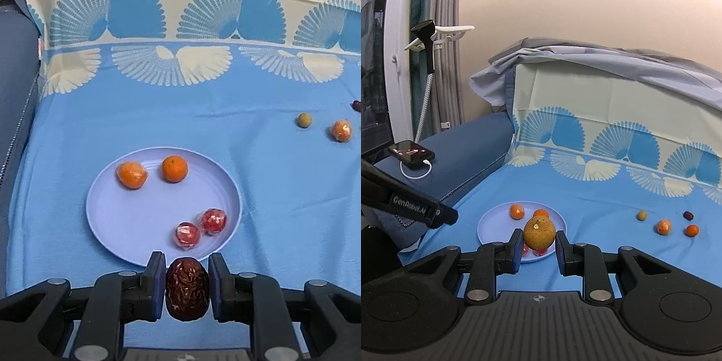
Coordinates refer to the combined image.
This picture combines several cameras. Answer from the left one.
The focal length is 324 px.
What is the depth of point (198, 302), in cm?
11.8
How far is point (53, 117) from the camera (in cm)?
55.0
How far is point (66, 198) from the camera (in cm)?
43.0
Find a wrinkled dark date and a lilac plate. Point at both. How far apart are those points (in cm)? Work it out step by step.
Wrinkled dark date: pixel (187, 289), depth ~ 12.1 cm
Lilac plate: pixel (107, 212), depth ~ 41.2 cm
Gap across the image ~ 10.7 cm
Depth gap = 41.2 - 12.1 = 29.1 cm
Distance = sqrt(gap across the image**2 + depth gap**2) = sqrt(10.7**2 + 29.1**2) = 31.0 cm
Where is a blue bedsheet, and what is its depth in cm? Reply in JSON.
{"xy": [285, 174], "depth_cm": 47.9}
